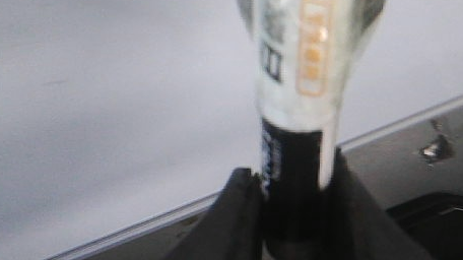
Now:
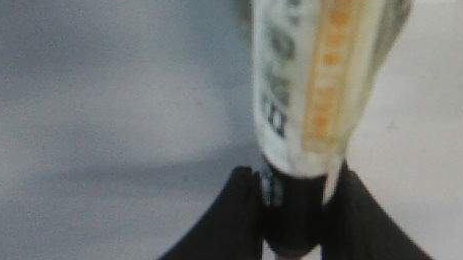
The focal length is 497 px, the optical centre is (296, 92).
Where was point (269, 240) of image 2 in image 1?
on the gripper
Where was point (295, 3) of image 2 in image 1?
moved
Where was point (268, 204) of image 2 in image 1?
on the gripper
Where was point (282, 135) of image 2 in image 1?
moved
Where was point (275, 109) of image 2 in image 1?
moved
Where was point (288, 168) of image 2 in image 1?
moved
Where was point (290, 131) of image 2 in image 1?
moved
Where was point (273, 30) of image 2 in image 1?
moved
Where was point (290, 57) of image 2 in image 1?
moved
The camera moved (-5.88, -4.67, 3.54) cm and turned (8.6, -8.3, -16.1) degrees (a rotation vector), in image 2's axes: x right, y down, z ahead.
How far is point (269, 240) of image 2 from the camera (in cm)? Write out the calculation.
In image 1: it moves with the camera, so can't triangulate
Depth ~ 10.8 cm
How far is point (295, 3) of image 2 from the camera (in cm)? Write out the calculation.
In image 1: it moved, so can't triangulate
Depth ~ 7.4 cm
